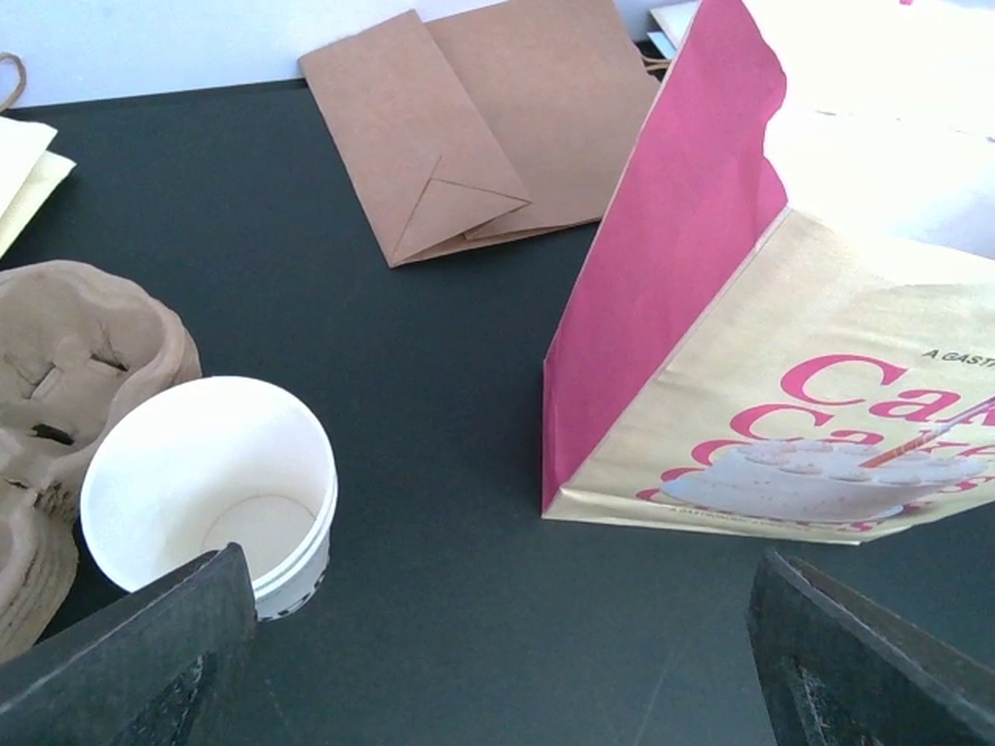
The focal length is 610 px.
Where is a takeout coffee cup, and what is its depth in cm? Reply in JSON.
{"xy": [219, 462], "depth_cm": 28.4}
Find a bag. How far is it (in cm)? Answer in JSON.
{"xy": [771, 358], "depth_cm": 18.2}
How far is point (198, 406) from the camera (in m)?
0.248
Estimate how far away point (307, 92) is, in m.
0.529
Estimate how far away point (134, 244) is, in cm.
42.2
